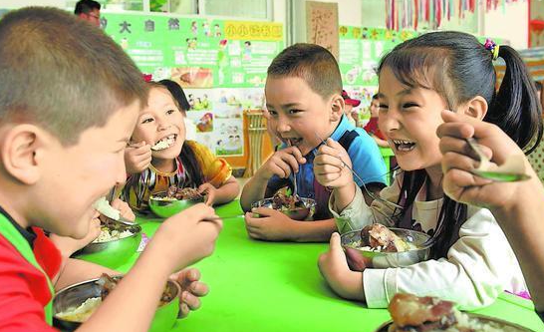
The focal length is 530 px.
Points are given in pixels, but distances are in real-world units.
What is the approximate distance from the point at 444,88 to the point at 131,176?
109cm

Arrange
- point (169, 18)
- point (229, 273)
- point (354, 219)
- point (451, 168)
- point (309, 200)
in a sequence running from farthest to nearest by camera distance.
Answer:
point (169, 18)
point (309, 200)
point (354, 219)
point (229, 273)
point (451, 168)

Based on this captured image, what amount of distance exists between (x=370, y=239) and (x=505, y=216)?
0.37 metres

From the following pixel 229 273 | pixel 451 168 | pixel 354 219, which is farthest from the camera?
pixel 354 219

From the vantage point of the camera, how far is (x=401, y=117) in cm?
123

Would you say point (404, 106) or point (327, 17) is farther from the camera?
point (327, 17)

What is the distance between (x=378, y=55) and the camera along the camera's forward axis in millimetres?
5935

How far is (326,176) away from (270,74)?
2.33ft

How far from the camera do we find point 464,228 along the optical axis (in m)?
0.95

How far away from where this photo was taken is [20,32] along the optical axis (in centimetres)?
69

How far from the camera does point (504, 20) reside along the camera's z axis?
7.01 meters

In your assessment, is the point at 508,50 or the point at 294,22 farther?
the point at 294,22

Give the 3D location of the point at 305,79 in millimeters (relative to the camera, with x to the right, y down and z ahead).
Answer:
(115, -299, 1831)

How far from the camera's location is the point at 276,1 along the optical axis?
528 centimetres

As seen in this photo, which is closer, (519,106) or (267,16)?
(519,106)

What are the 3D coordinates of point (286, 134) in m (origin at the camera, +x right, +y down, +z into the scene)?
(0.05, -0.11, 1.83)

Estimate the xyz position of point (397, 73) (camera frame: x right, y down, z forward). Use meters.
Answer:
(0.29, -0.21, 1.22)

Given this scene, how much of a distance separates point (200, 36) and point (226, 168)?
3.13m

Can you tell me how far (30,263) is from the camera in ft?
2.20

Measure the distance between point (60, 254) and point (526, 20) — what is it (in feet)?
25.8

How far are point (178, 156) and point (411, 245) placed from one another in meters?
1.25

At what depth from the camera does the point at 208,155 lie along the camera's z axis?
220 cm

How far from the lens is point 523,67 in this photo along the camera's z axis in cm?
121
